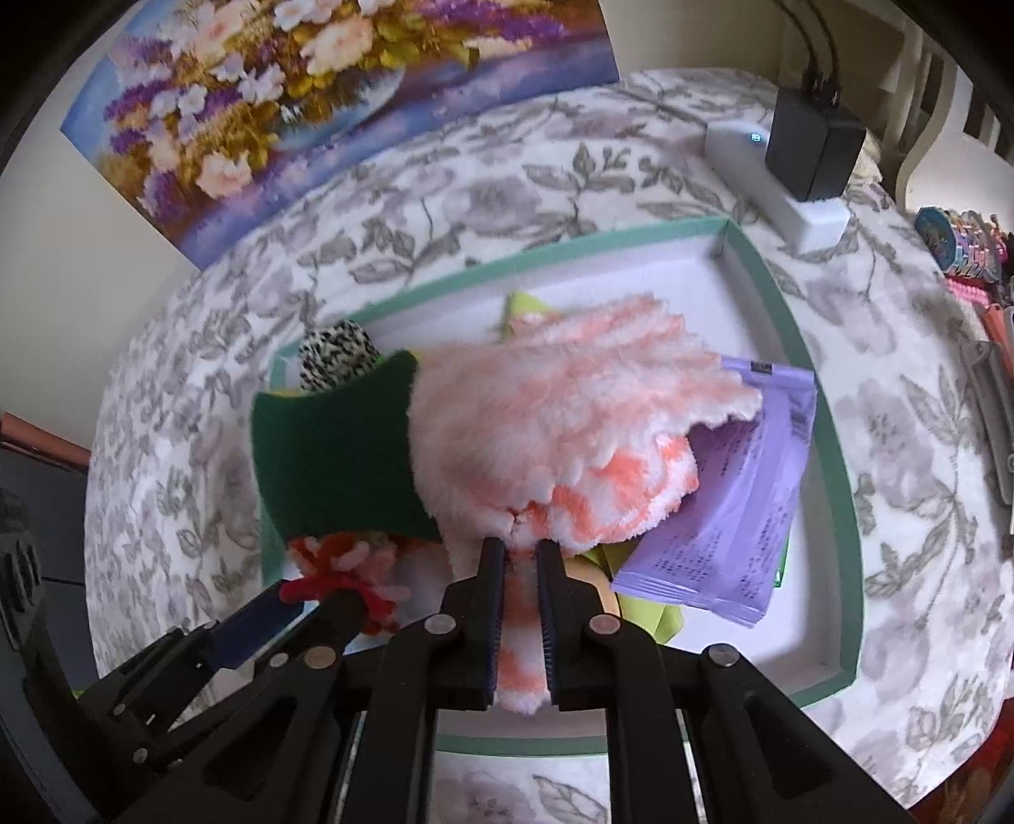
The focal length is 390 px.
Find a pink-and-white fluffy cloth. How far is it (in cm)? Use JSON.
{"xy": [554, 433], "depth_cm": 10.5}
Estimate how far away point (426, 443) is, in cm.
12.0
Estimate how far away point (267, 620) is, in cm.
13.1
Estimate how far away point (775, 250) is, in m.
0.176
